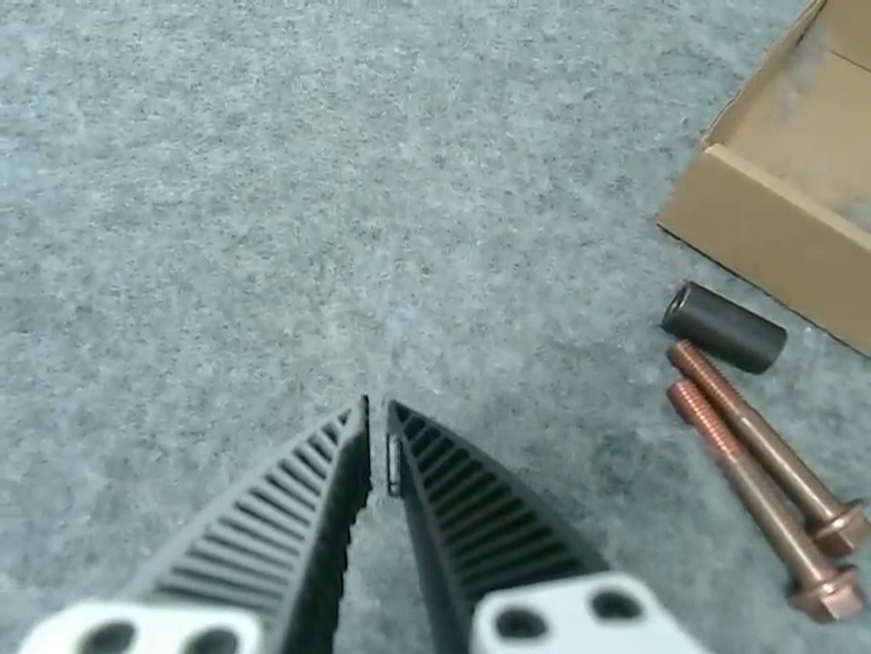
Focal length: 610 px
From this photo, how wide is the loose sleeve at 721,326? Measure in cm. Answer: approx. 1.7 cm
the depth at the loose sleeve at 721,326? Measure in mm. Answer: approx. 183 mm
